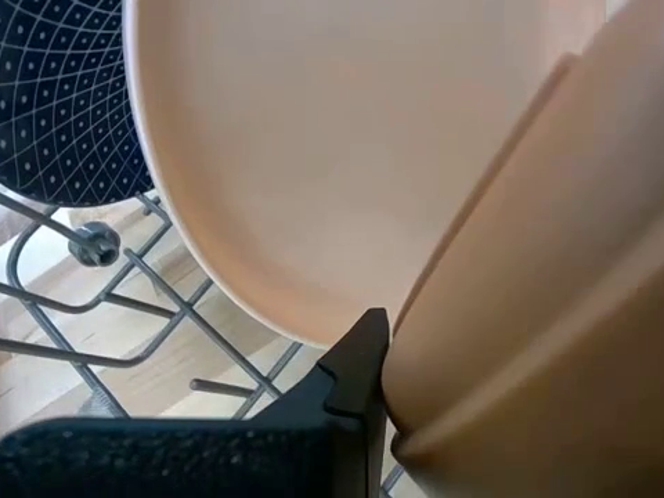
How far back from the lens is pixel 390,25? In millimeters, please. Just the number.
152
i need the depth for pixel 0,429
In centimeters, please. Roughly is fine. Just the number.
28
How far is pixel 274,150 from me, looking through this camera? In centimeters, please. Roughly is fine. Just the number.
15
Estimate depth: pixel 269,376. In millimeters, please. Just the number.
236
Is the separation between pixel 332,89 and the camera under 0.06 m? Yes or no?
No
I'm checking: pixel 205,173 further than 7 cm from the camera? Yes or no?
Yes
